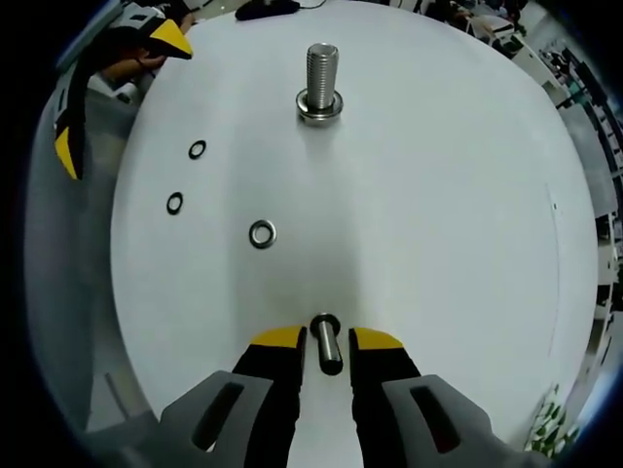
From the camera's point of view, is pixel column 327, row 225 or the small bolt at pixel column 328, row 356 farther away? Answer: Pixel column 327, row 225.
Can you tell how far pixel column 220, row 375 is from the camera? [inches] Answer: 2 in.
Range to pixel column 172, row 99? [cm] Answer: 15 cm.
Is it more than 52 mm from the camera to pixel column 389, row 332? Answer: Yes.
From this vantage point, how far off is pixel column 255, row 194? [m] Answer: 0.14 m.
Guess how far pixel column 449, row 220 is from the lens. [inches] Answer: 6 in.
